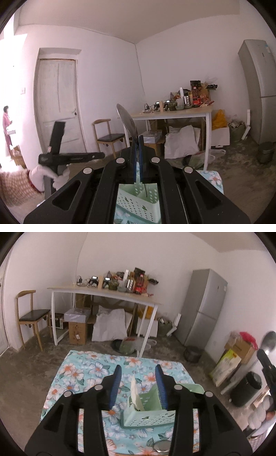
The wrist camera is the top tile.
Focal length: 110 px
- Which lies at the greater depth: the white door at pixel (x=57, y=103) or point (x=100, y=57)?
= point (x=100, y=57)
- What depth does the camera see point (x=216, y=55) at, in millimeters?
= 1441
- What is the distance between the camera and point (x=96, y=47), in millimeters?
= 1898
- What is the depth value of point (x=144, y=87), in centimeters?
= 278.4
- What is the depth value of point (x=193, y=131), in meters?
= 1.387
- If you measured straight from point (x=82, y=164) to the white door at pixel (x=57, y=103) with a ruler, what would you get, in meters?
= 1.161
